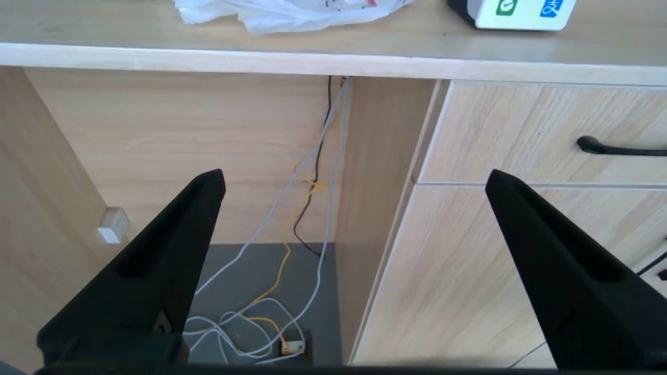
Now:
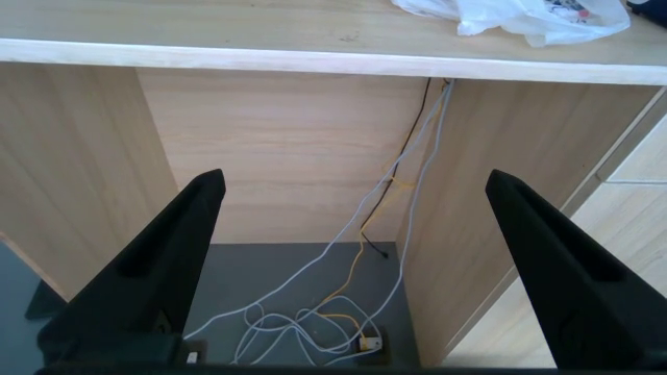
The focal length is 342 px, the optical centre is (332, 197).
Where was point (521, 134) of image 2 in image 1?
[380, 133]
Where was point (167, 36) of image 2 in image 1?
out of view
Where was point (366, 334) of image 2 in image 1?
[287, 338]
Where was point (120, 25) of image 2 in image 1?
out of view
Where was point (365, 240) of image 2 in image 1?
[298, 240]
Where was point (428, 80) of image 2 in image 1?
[328, 77]
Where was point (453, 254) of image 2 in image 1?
[355, 258]
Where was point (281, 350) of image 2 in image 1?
[201, 354]
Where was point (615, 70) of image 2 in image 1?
[329, 60]
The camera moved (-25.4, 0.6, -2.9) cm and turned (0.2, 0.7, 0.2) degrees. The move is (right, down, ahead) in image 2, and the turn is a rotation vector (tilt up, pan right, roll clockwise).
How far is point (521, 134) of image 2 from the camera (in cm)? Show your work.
Match in image 1: (380, 133)
Lens distortion: small
Corrected for the turn = (380, 133) rotated by (-0.2, -0.7, -0.2) degrees = (375, 134)
Disparity in x = 375 - 521 = -146 px
Pixels from centre = 375 - 332 = 43 px
Depth = (focal length * move right - pixels from centre * move ahead) / disparity = (342 * (-25.4) - 43 * (-2.9)) / (-146) = (-8686.8 - (-124.7)) / (-146) = -8562.1 / (-146) = 58.6 cm
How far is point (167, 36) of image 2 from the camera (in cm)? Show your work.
Match in image 1: out of view, so can't triangulate
Estimated depth ≈ 28.0 cm
